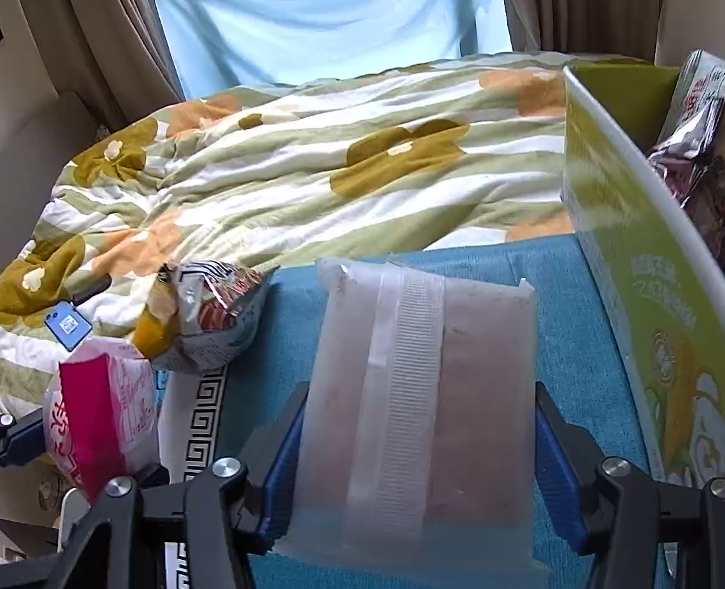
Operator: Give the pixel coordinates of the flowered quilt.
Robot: [303, 176]
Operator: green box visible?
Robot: Yep.
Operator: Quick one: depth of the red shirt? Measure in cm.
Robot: No red shirt visible.
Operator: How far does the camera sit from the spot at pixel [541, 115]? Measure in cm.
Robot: Around 67.0 centimeters.
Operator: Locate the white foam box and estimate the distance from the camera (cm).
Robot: No white foam box in this image.
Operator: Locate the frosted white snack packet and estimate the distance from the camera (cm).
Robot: [418, 417], 9.1 centimeters
